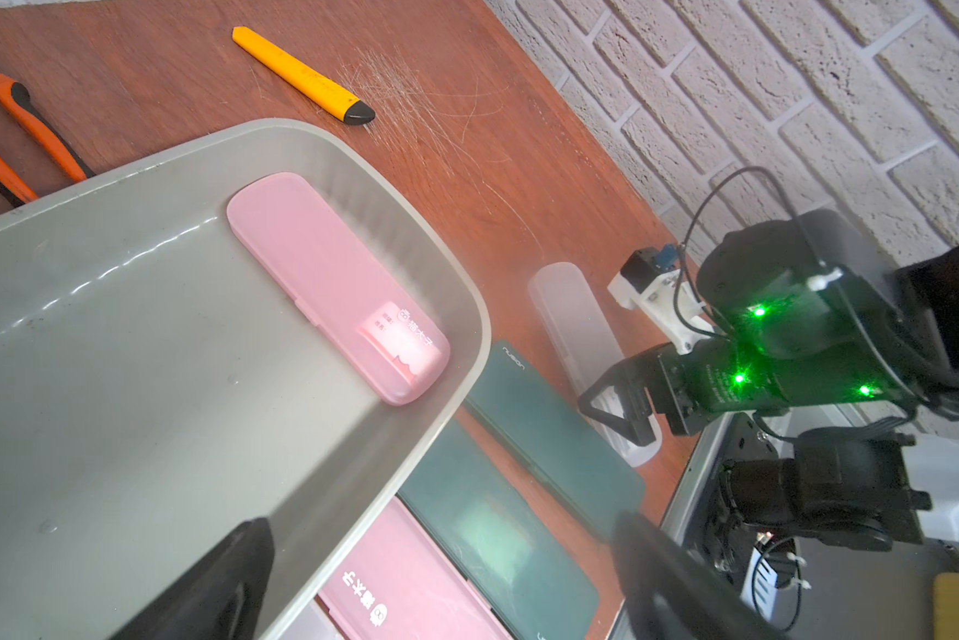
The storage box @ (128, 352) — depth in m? About 0.249 m.
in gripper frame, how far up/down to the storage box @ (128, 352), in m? Down 0.042 m.
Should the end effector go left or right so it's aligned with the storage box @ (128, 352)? left
